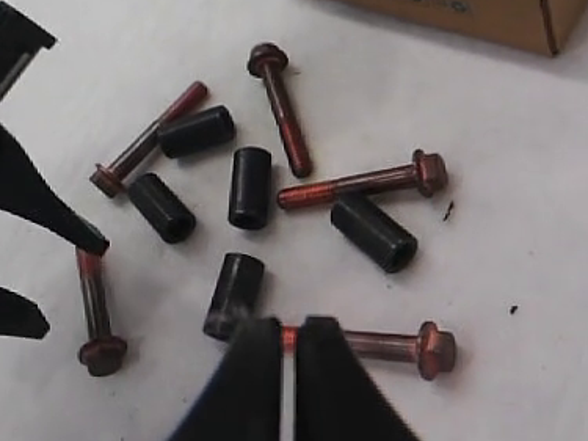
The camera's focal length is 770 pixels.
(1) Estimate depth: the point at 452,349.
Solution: 0.279 m
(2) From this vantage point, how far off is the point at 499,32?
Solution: 0.319 m
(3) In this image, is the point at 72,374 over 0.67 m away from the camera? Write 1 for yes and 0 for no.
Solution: 0
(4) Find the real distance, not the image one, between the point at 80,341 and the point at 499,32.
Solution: 0.229 m
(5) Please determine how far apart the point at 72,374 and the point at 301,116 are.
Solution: 0.154 m
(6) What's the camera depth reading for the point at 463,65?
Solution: 0.333 m
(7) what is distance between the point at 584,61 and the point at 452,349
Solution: 0.131 m
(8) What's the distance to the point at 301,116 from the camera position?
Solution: 0.355 m
